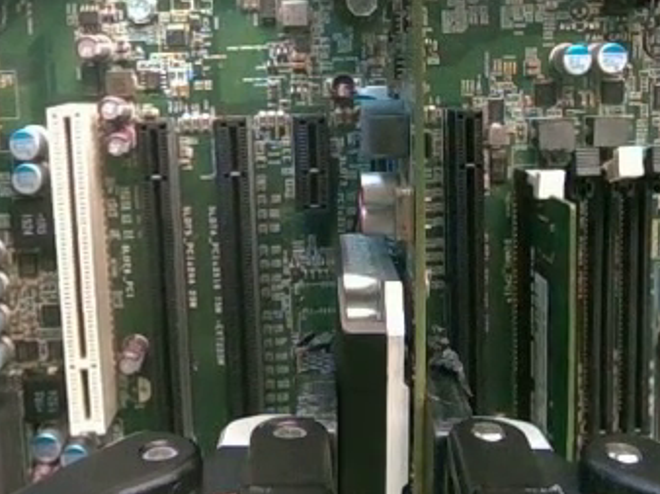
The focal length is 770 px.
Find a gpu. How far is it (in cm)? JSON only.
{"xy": [375, 379], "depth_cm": 13.3}
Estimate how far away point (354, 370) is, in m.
0.133
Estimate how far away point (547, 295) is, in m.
0.199
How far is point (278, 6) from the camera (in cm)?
20.5
